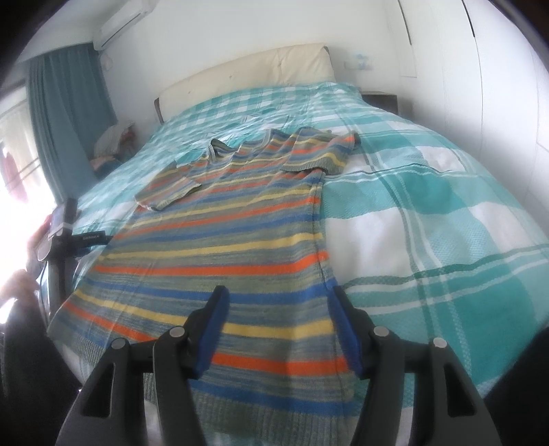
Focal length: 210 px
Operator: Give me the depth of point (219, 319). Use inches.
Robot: 3.5
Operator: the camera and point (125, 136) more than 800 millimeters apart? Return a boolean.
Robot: true
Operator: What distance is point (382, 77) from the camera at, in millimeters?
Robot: 1292
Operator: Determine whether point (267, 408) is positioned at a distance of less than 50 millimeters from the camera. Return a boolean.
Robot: false
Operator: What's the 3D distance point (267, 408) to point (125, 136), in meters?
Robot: 2.595
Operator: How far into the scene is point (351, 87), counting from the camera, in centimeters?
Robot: 119.8
